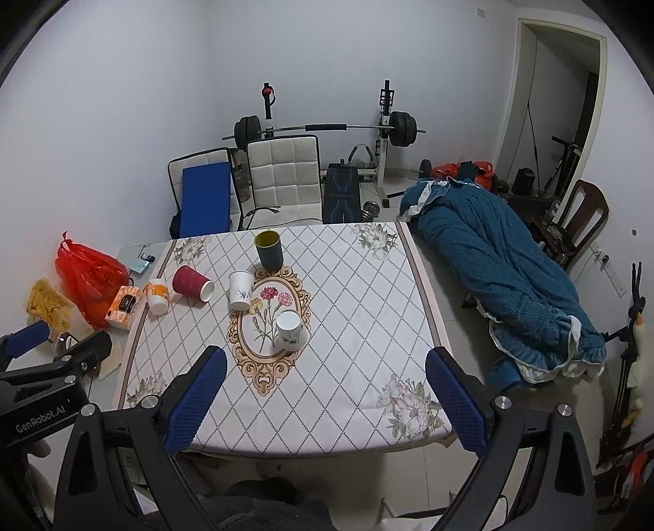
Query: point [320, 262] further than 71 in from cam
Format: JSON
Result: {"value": false}
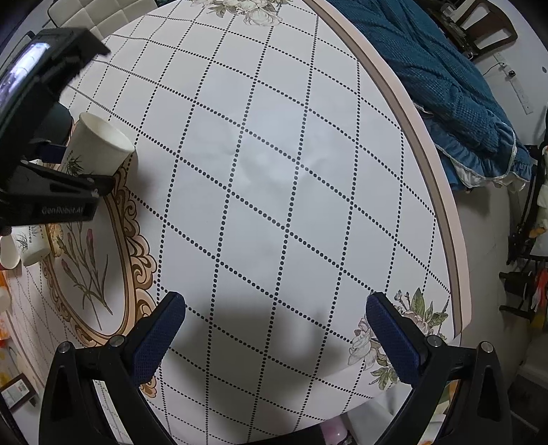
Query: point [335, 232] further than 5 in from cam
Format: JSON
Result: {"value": true}
